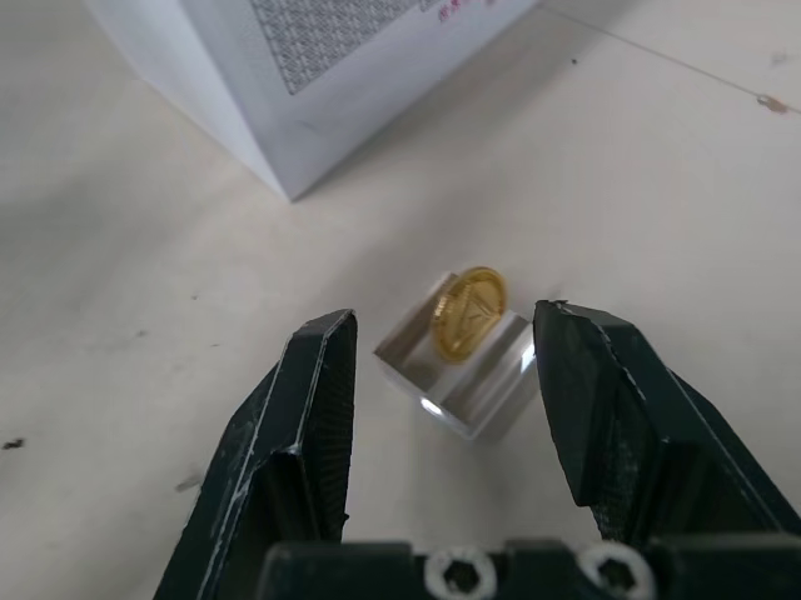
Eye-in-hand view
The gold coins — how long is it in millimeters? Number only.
25
